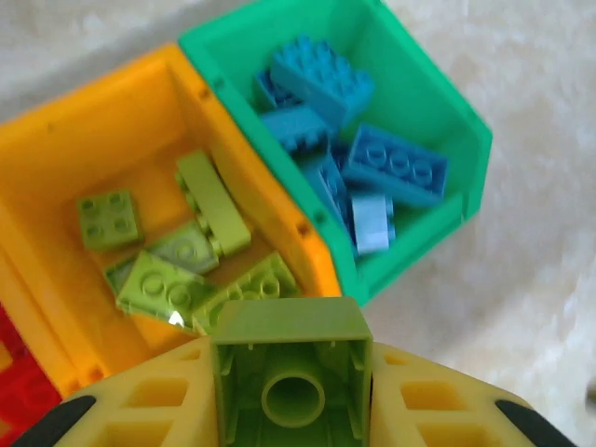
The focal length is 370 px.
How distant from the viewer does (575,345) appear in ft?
0.907

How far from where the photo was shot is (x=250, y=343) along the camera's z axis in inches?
2.93

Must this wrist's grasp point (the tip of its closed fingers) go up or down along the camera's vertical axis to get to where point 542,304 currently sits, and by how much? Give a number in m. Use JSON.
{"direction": "down", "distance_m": 0.026}

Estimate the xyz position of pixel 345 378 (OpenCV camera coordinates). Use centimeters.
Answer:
(1.2, 3.4, 8.3)

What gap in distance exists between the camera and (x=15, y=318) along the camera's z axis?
0.153m

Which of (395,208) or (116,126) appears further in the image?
(395,208)

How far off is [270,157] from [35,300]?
0.407ft

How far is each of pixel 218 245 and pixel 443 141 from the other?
152mm

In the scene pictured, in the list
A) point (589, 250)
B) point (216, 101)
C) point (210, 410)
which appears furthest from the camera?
point (589, 250)

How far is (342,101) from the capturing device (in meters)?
0.231

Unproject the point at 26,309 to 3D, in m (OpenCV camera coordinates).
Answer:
(-0.113, 0.035, 0.155)

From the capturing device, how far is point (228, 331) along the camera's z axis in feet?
0.254

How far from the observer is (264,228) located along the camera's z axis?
22.2cm

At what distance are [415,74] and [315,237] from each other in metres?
0.121

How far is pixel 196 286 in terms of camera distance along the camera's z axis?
0.218 metres

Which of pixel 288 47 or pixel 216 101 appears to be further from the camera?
pixel 288 47

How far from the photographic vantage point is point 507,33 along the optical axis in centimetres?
33.4

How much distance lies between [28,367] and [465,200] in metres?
0.271

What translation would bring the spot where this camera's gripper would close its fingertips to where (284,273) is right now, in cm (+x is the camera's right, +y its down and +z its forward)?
(-0.5, -0.6, 13.1)

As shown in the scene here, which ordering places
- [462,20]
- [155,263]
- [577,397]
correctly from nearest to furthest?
1. [155,263]
2. [577,397]
3. [462,20]

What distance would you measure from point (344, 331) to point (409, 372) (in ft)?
0.049

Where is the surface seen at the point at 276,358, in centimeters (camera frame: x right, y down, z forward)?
(-0.3, 2.9, 8.0)

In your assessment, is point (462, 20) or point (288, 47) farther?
point (462, 20)

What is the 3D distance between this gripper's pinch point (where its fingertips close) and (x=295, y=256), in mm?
107

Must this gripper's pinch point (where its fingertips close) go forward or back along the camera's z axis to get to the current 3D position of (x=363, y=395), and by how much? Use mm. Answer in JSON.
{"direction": "back", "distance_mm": 19}

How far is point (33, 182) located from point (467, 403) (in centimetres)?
22.8

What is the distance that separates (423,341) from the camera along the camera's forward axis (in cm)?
25.9
